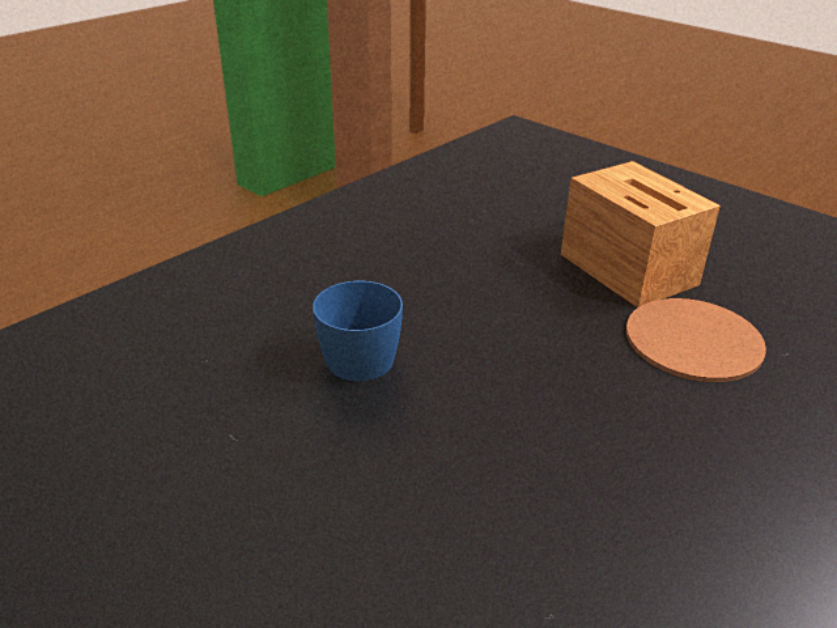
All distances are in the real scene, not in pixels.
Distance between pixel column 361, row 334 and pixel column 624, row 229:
22 cm
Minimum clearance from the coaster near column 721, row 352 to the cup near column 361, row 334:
17 cm
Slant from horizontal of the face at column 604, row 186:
0 deg
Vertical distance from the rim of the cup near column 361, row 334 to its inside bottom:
4 cm
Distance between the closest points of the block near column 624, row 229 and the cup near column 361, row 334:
18 cm
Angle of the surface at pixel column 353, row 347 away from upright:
5 deg
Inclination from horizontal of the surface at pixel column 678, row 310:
0 deg
